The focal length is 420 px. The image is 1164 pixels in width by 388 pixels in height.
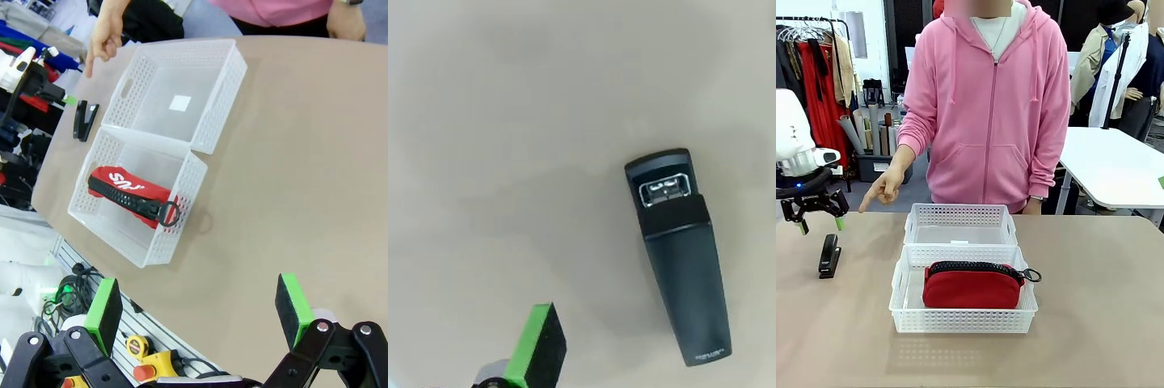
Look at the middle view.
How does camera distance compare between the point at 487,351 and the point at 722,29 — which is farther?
the point at 487,351

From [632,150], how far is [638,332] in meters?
0.118

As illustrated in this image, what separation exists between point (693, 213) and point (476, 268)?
0.135 m

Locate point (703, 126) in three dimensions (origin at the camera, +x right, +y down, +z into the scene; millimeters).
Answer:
(58, -33, 194)

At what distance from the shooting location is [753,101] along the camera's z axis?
0.615 feet

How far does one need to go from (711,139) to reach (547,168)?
0.271 ft

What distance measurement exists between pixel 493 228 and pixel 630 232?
74 mm

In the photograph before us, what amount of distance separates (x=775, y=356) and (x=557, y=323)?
7.81 inches

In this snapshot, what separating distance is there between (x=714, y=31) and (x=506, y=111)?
10.5cm

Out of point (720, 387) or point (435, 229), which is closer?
point (435, 229)

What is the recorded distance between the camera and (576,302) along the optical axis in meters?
0.241

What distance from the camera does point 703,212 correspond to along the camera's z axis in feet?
0.507

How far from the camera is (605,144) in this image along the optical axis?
0.200m

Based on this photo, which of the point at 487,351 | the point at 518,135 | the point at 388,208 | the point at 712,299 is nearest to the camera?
the point at 712,299

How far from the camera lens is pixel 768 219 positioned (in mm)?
214

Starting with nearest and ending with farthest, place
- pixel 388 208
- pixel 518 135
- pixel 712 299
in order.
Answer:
pixel 712 299
pixel 518 135
pixel 388 208

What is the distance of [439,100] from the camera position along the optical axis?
0.639 feet

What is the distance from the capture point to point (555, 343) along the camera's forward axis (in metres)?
0.136

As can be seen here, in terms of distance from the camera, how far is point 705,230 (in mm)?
152

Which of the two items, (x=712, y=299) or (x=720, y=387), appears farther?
(x=720, y=387)

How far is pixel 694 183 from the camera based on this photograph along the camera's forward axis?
0.644 feet

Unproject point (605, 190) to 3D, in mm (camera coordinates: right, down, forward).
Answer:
(12, -2, 211)

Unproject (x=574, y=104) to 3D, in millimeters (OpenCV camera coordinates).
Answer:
(-4, -42, 193)
